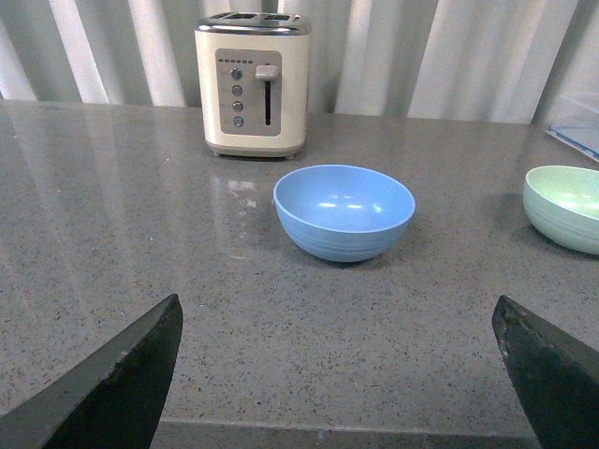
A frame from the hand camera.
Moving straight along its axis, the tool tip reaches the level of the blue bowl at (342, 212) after 30 centimetres.
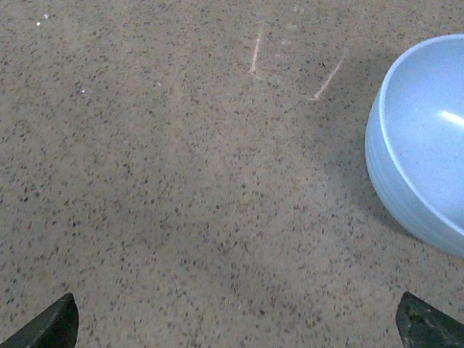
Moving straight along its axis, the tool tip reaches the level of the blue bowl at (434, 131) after 18 centimetres.
